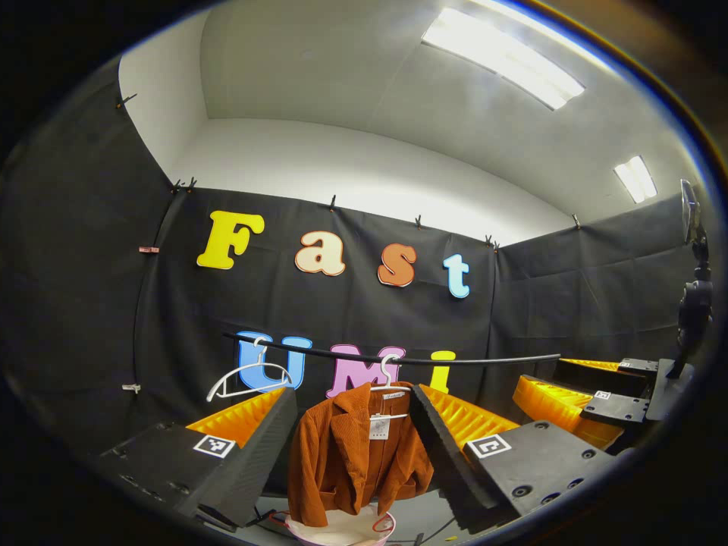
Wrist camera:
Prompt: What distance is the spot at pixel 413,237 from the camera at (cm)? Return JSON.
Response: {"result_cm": 130.7}

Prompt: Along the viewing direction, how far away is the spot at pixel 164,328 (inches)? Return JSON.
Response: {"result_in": 31.1}

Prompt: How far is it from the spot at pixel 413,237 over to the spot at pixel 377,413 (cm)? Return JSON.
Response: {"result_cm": 103.0}

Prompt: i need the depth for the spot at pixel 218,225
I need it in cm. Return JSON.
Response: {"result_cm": 100.3}

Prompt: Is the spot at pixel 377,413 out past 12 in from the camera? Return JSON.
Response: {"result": true}

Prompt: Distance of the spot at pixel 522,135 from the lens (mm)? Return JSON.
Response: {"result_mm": 1468}

